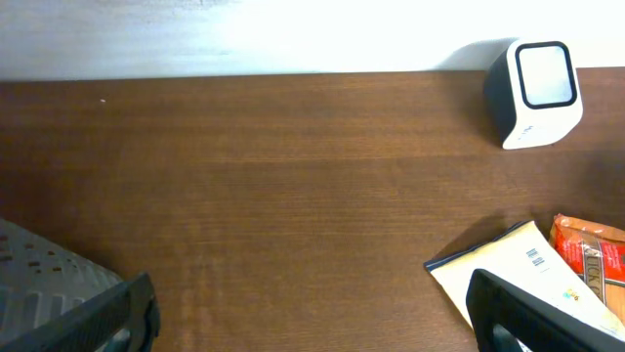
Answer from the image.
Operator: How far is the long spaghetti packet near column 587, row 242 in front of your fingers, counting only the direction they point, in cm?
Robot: About 22.1 cm, forward only.
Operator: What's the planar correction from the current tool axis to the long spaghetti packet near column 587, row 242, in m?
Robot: Shift 0.316 m to the right and 0.155 m down.
